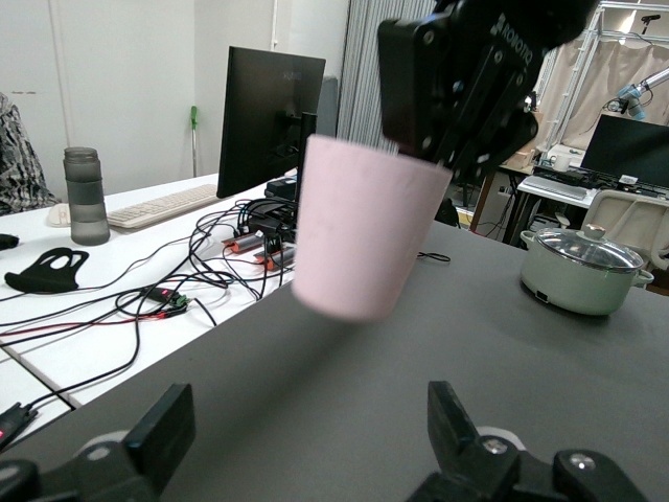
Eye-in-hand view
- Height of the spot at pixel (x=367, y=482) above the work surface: 0.0 inches.
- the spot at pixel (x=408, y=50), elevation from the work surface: 18.7 inches.
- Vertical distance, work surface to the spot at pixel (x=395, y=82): 18.0 inches.
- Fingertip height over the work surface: 13.3 inches.
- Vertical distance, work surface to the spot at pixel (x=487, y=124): 17.4 inches.
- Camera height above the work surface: 18.4 inches.
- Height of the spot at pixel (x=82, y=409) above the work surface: 0.0 inches.
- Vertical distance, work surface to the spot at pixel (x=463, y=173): 16.2 inches.
